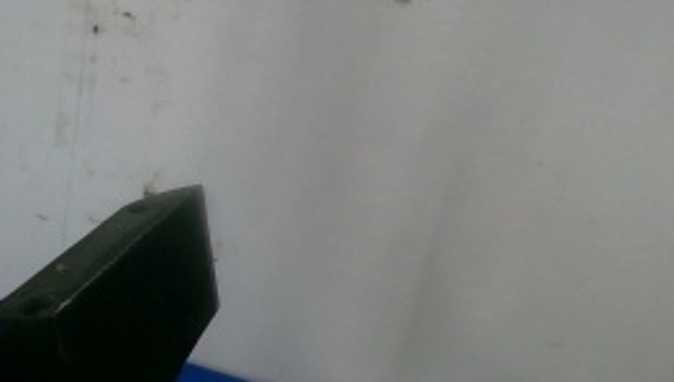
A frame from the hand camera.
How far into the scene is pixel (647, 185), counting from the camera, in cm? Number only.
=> 21.9
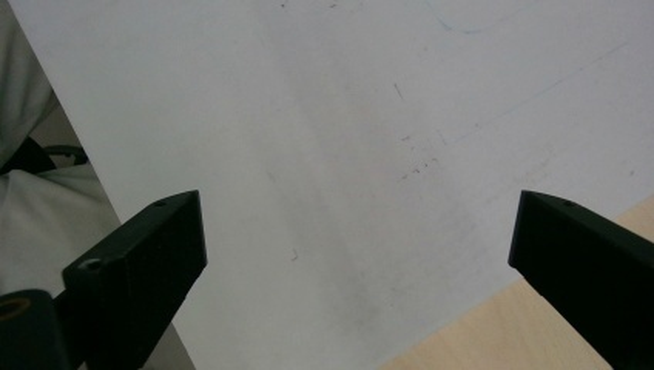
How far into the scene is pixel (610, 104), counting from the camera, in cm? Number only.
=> 29.3
